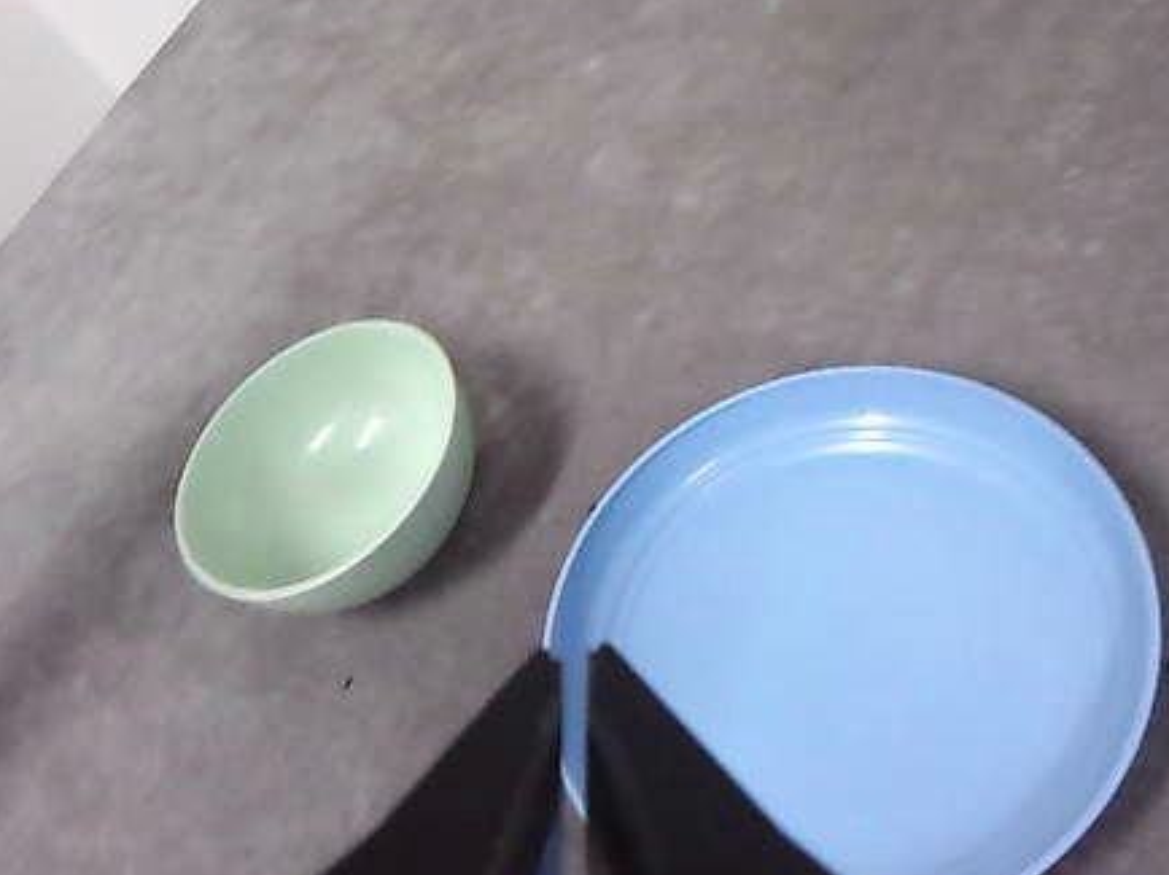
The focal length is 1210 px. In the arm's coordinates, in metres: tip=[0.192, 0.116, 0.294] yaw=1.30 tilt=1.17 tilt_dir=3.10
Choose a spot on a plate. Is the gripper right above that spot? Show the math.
Plate: pixel (855, 631)
Going straight down, the gripper lands: below the image
Gap right in the image ≈ -0.026 m
Gap up in the image ≈ 0.156 m
Image right, in the arm's axes = (cos(yaw), sin(yaw)) = (cos(1.30), sin(1.30)) = (0.267, 0.964)
Image up, in the arm's axes = (-sin(yaw), cos(yaw)) = (-0.964, 0.267)
Move = gap right × image right + gap up × image up = -0.026 × (0.267, 0.964) + 0.156 × (-0.964, 0.267) = (-0.157, 0.017) m
Goal = tip + move = (0.192, 0.116) + (-0.157, 0.017) = (0.035, 0.133) m
Length of the move = √((-0.157)² + 0.017²) = 0.158 m
Lined up (within 0.02 m)? 0.158 ≥ 0.02, so no
